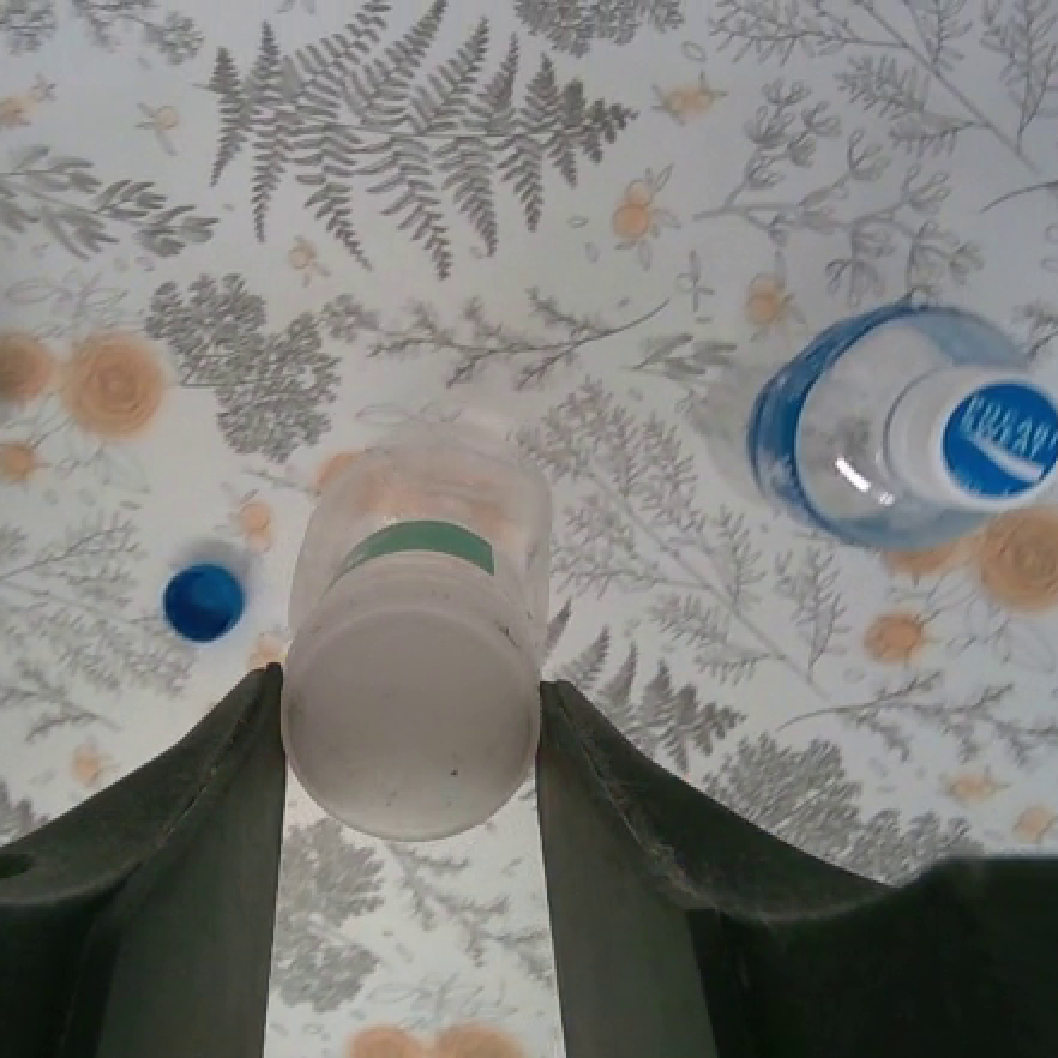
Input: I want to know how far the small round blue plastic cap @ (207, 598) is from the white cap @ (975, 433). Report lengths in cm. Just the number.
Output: 27.8
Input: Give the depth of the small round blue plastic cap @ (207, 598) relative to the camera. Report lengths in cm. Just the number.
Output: 38.1
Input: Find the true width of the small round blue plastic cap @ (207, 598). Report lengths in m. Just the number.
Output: 0.033
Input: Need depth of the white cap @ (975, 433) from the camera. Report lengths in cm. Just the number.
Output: 19.7
